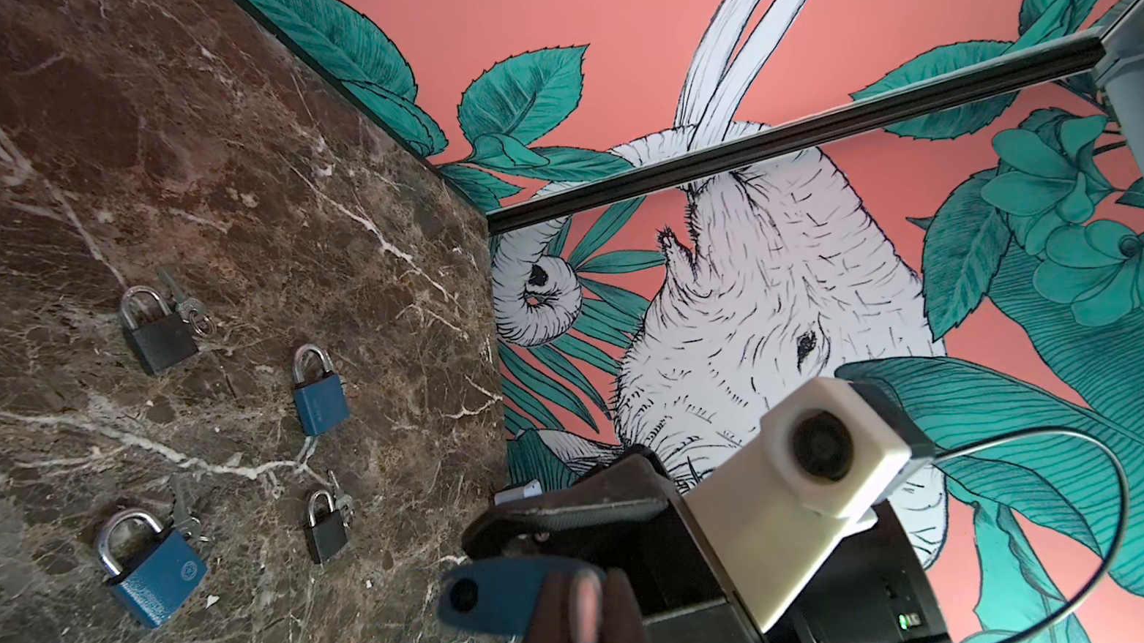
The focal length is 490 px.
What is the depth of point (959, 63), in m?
0.725
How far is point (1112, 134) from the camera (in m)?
0.687
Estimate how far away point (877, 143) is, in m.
0.780
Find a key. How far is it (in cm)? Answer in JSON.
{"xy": [188, 305], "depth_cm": 33.9}
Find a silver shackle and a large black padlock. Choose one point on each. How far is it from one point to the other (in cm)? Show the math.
Silver shackle: at (124, 516), depth ≈ 27.8 cm
Large black padlock: at (164, 344), depth ≈ 31.3 cm
Gap across the image ≈ 8.9 cm
Depth gap = 31.3 − 27.8 = 3.5 cm
Total distance = √(gap across the image² + depth gap²) = √(8.9² + 3.5²) = 9.6 cm
